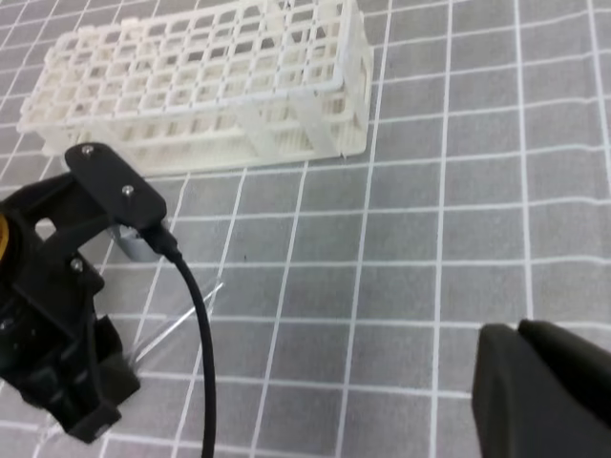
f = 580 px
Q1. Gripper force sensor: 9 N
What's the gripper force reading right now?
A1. The gripper force sensor reads 9 N.

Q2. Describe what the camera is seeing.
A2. A white plastic rack with a grid of openings sits on a grey surface with white grid lines, with black gripper parts and a cable in the foreground.

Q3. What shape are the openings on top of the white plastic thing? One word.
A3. Rectangular

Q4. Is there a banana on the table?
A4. No, no banana.

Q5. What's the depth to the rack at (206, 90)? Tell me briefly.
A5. Measured from the camera, the rack at (206, 90) is 38.8 centimetres away.

